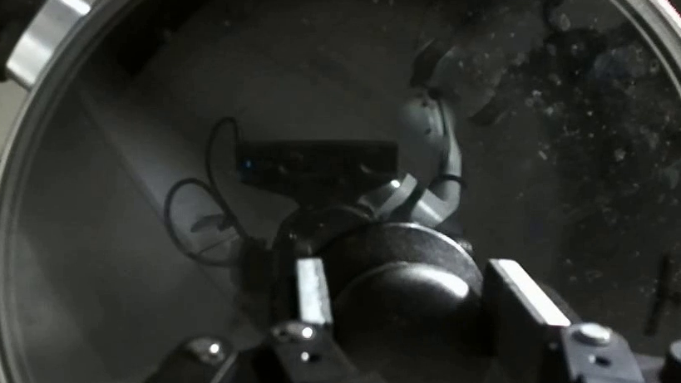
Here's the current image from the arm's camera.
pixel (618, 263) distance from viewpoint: 0.22 meters
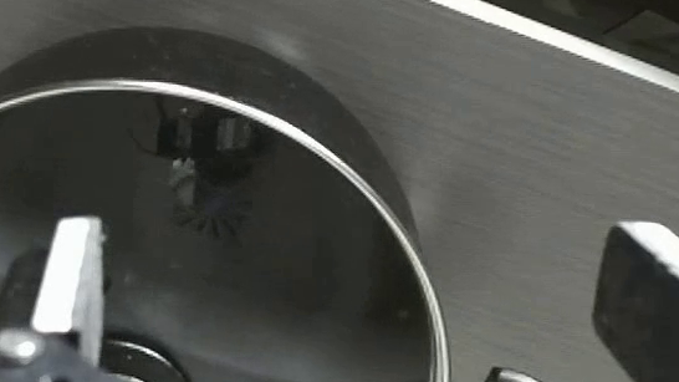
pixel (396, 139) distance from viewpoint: 0.44 meters
